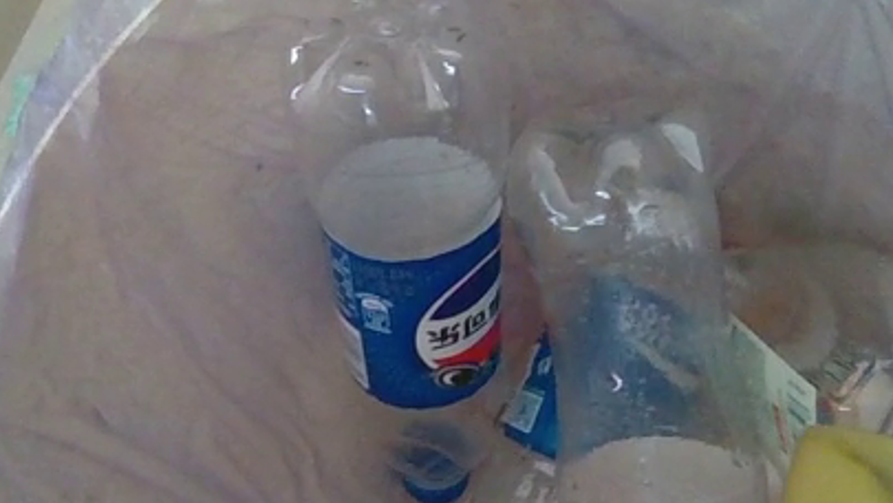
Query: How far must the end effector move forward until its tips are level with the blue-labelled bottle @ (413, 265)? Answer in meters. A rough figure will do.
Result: 0.15 meters from the fingertips.
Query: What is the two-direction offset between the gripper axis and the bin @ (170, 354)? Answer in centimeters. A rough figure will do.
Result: The gripper should go 6 centimeters left and 11 centimeters down.
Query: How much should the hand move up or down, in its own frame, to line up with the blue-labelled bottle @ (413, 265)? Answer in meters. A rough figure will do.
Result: Go 0.07 meters down.
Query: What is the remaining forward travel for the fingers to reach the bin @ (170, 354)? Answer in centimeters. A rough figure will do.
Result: Approx. 15 centimeters.
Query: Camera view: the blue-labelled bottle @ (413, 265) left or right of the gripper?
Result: My answer: right.
